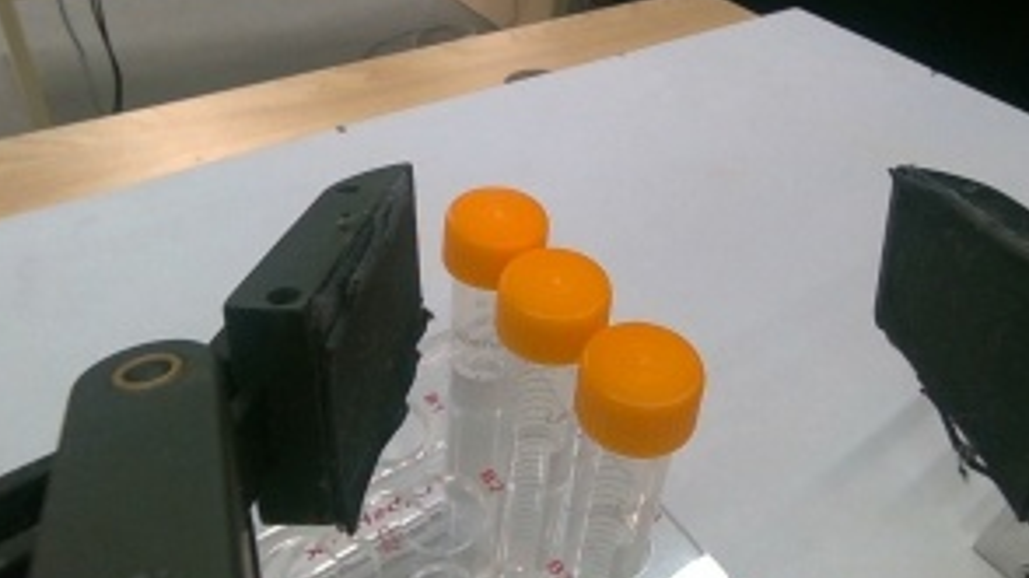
Operator: What's the depth of the orange cap @ (638,390) in this frame?
(A) 12 cm
(B) 22 cm
Robot: (A) 12 cm
Operator: How wide is the orange cap @ (638,390), for grasping purposes? No need to be exact.
Robot: 2 cm
